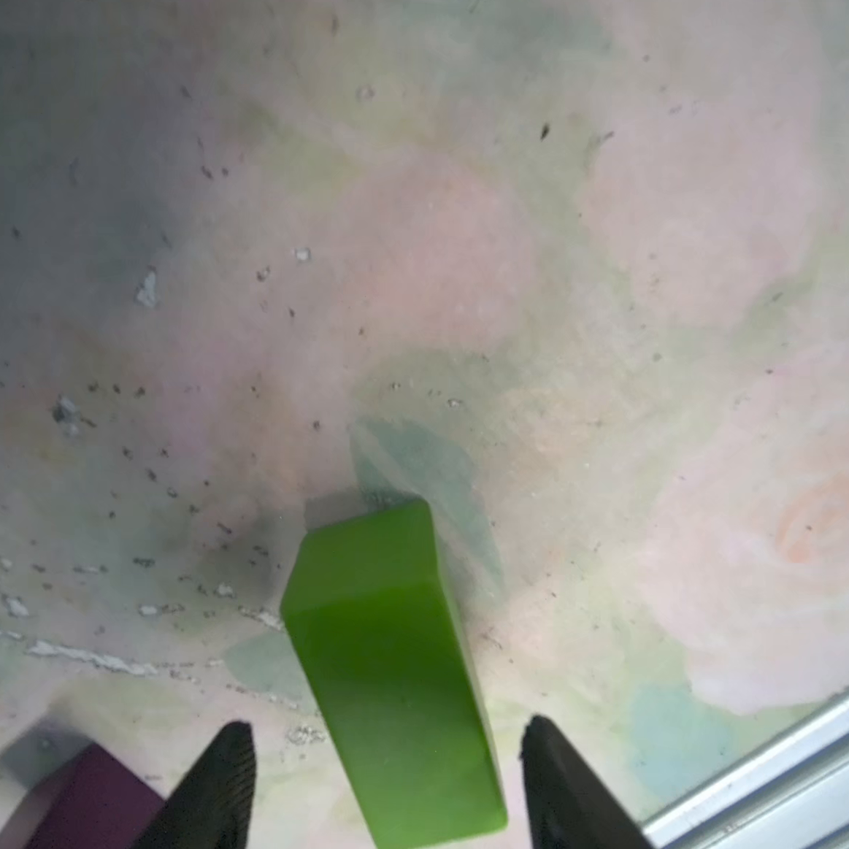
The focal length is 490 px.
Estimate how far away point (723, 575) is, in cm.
11.4
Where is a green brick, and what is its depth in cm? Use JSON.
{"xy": [369, 607], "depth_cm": 8.1}
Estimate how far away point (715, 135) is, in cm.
8.6
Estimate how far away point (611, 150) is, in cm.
8.6
